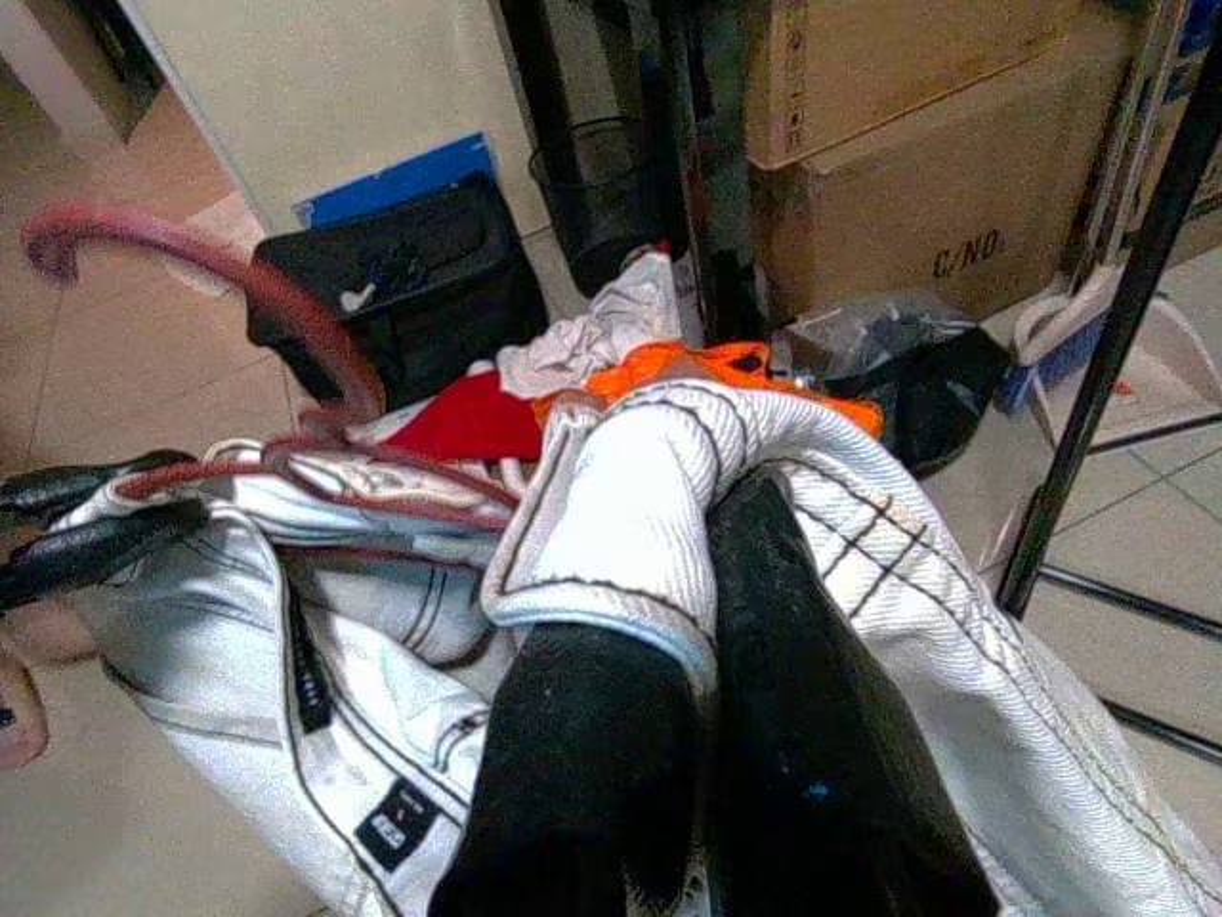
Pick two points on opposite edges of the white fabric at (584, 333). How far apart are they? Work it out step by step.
Physical size ≈ 29.7 cm
Edge pixels: (501, 374), (674, 290)
Apparent size = sqrt((674 - 501)^2 + (374 - 290)^2) = 192 px
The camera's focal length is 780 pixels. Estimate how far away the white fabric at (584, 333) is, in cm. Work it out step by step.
Distance = focal length * physical size / apparent size = 780 * 29.7 / 192 = 120.7 cm
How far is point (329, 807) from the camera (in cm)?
25.8
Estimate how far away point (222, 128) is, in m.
1.318
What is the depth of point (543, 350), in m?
1.210
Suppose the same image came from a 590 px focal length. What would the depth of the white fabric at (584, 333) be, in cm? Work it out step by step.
Distance = focal length * physical size / apparent size = 590 * 29.7 / 192 = 91.3 cm
